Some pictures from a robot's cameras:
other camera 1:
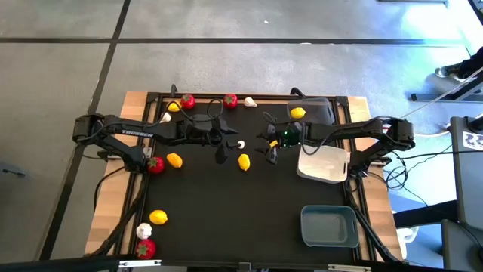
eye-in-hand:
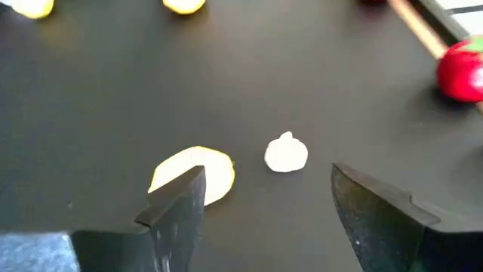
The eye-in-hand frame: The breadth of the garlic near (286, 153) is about 4 cm.
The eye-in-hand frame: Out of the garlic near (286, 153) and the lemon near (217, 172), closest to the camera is the lemon.
